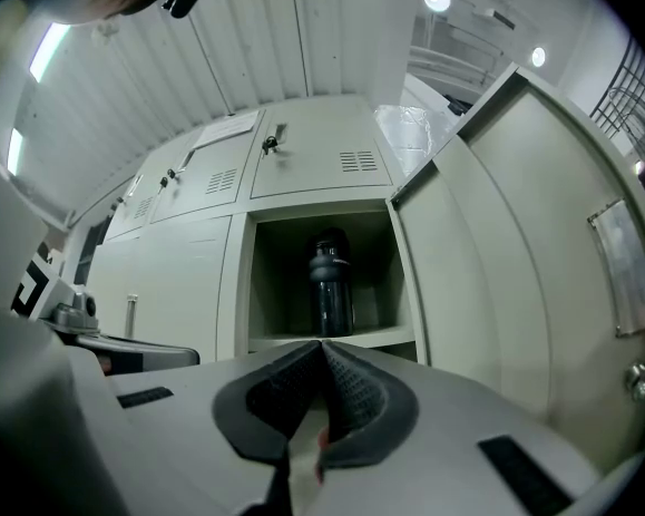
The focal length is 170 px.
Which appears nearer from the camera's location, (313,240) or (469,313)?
(469,313)

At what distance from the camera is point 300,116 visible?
1.299 feet

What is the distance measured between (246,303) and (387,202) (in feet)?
0.919

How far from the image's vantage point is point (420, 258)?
0.225m

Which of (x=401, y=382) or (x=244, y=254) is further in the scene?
(x=244, y=254)

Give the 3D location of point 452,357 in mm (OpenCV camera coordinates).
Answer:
(159, 121, 159)

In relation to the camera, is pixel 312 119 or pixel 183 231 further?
pixel 312 119

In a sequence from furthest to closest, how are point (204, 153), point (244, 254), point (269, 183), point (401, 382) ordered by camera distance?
point (204, 153), point (269, 183), point (244, 254), point (401, 382)

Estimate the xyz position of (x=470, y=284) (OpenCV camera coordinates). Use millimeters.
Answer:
(161, 30, 148)

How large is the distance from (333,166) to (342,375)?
329 millimetres

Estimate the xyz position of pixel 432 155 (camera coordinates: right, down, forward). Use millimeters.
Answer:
(144, -132, 176)

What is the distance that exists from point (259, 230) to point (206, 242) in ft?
0.327

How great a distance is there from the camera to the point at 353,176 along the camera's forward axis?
0.291m

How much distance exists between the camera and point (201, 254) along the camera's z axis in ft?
0.830

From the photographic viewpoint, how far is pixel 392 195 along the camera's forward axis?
0.839 ft

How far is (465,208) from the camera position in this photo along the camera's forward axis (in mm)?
145

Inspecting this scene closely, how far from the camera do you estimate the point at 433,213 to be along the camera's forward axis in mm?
197

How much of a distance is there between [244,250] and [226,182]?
7.02 inches

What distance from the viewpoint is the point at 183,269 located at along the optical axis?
0.246m

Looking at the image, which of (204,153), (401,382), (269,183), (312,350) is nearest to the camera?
(401,382)

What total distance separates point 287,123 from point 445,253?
48.7 centimetres

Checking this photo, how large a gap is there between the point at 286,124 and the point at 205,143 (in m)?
0.262

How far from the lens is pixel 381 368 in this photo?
0.070 meters
